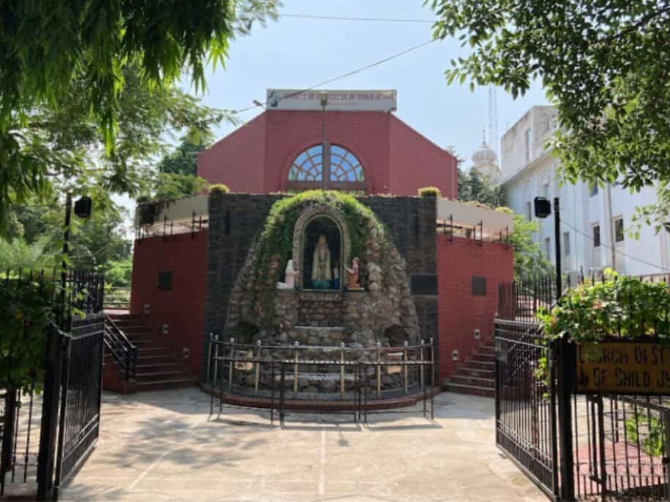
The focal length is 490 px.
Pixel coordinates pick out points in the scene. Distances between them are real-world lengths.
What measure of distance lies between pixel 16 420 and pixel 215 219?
360 inches

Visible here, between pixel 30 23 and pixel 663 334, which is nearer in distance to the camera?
pixel 30 23

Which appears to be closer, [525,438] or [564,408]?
[564,408]

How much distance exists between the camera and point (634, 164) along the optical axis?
6.77 m

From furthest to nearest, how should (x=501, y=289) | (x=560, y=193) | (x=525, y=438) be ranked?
(x=560, y=193) > (x=501, y=289) > (x=525, y=438)

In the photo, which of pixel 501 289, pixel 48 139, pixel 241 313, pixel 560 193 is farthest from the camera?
pixel 560 193

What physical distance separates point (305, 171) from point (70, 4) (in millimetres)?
17153

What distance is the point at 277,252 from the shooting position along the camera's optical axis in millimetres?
13089

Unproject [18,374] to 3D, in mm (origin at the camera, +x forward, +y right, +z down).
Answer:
(4722, -3078, 1200)

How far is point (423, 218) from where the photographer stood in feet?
46.1

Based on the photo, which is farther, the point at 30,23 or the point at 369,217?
the point at 369,217

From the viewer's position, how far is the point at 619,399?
15.6 ft

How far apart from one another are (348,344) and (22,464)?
306 inches

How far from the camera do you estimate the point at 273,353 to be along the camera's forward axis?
1197 centimetres

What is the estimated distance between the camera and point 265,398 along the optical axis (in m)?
10.2

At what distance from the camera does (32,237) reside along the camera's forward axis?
25028mm

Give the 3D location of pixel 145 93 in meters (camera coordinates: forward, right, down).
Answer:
(10.53, -4.09, -3.39)

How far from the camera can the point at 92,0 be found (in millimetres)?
3270

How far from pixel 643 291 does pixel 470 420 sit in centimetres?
546

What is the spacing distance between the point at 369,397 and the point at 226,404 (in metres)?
3.04

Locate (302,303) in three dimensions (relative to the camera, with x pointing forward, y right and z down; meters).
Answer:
(13.18, -0.87, 1.40)

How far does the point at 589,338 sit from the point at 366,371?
6.20 metres

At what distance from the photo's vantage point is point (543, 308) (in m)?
5.24
